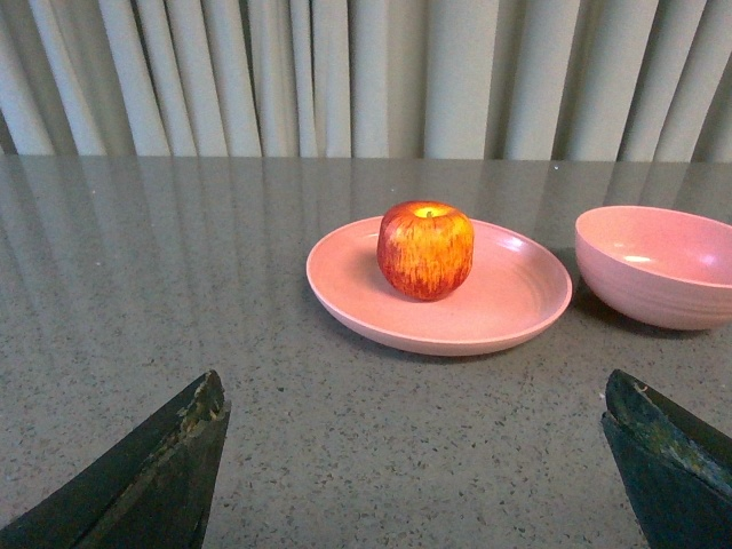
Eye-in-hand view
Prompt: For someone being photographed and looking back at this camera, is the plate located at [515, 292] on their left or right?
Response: left

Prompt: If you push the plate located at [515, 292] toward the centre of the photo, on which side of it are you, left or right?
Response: right

